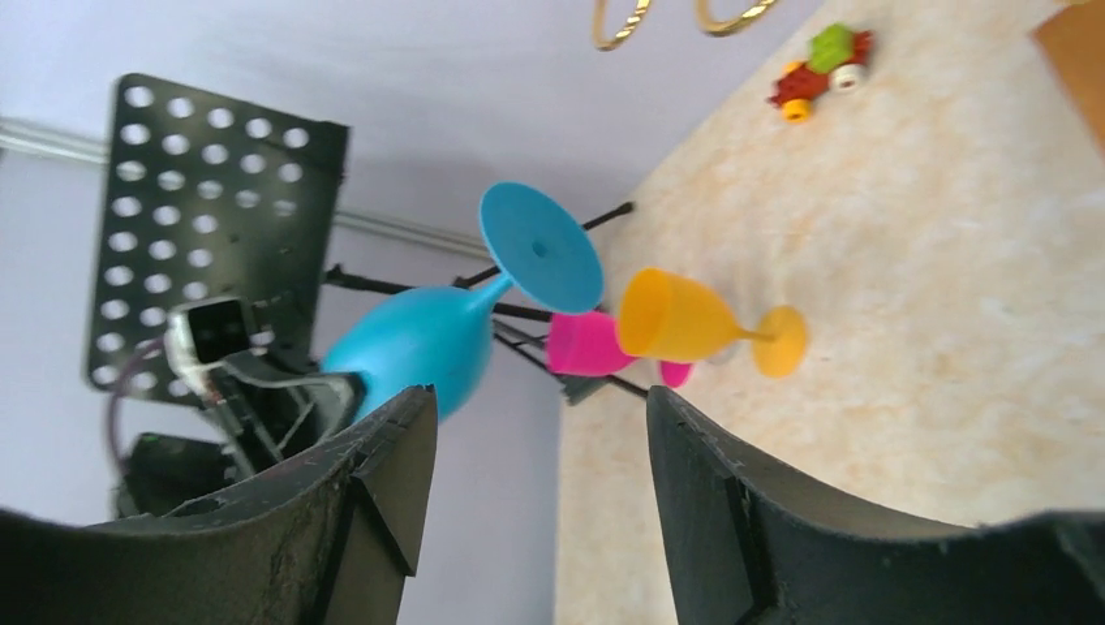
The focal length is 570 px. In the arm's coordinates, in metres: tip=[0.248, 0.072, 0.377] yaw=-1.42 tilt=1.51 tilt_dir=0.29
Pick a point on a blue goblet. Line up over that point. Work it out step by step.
Blue goblet: pixel (420, 341)
Where the gripper would land: right of the image
Offset right in the image ~ -0.140 m
Offset up in the image ~ 0.084 m
Image right, in the arm's axes = (cos(yaw), sin(yaw)) = (cos(-1.42), sin(-1.42)) = (0.150, -0.989)
Image up, in the arm's axes = (-sin(yaw), cos(yaw)) = (0.989, 0.150)
Move = offset right * image right + offset up * image up = -0.140 * (0.150, -0.989) + 0.084 * (0.989, 0.150) = (0.062, 0.151) m
Goal = tip + move = (0.248, 0.072) + (0.062, 0.151) = (0.310, 0.223) m
Length of the move = sqrt(0.062**2 + 0.151**2) = 0.163 m
Already lined up (within 0.02 m)? 0.163 >= 0.02, so no
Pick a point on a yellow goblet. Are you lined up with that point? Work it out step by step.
Yellow goblet: pixel (676, 319)
Where the gripper would land: right of the image
Offset right in the image ~ -0.206 m
Offset up in the image ~ 0.194 m
Image right, in the arm's axes = (cos(yaw), sin(yaw)) = (cos(-1.42), sin(-1.42)) = (0.150, -0.989)
Image up, in the arm's axes = (-sin(yaw), cos(yaw)) = (0.989, 0.150)
Move = offset right * image right + offset up * image up = -0.206 * (0.150, -0.989) + 0.194 * (0.989, 0.150) = (0.161, 0.233) m
Goal = tip + move = (0.248, 0.072) + (0.161, 0.233) = (0.409, 0.305) m
Length of the move = sqrt(0.161**2 + 0.233**2) = 0.283 m
Lined up (within 0.02 m)? 0.283 >= 0.02, so no
